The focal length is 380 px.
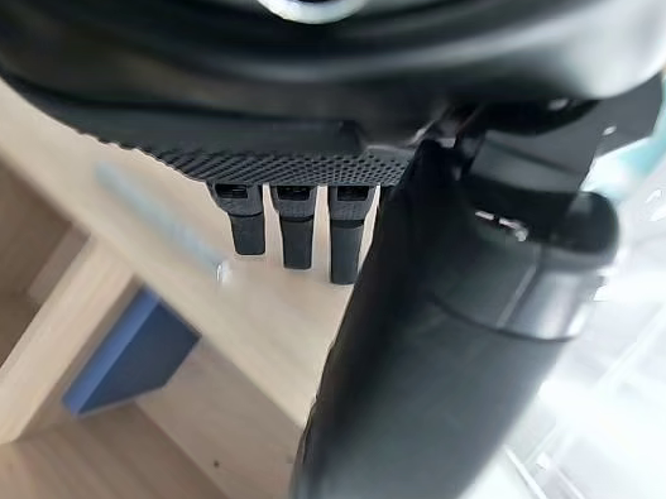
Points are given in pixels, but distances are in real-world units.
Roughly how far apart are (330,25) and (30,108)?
0.51 meters

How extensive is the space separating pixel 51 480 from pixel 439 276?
659mm

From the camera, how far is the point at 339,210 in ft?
0.51

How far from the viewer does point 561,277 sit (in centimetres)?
5.2

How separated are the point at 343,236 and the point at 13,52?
13.2 cm

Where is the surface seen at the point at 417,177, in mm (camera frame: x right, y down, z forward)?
(13, -11, 60)

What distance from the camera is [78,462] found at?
21.33 inches

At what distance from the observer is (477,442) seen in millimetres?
63

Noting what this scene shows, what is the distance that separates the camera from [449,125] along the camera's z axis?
59 mm

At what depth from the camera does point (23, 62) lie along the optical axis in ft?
0.17

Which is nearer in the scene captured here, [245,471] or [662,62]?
[662,62]

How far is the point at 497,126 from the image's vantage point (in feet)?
0.18

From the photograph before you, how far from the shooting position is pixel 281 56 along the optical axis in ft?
0.16

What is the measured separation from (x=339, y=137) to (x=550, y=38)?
3.0cm

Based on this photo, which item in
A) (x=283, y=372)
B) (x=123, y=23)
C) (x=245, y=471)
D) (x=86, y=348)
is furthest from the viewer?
(x=245, y=471)

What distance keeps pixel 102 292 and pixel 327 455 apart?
509mm

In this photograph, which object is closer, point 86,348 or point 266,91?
point 266,91

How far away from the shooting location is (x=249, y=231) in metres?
0.17

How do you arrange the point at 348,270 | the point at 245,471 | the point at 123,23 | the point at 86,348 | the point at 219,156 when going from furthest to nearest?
1. the point at 245,471
2. the point at 86,348
3. the point at 348,270
4. the point at 219,156
5. the point at 123,23

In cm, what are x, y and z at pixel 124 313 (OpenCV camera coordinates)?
(-29.3, 9.0, 53.8)

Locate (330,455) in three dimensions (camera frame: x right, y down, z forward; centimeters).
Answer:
(-0.1, 3.9, 7.2)

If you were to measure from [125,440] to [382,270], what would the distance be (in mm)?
729

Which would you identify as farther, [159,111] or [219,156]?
[219,156]
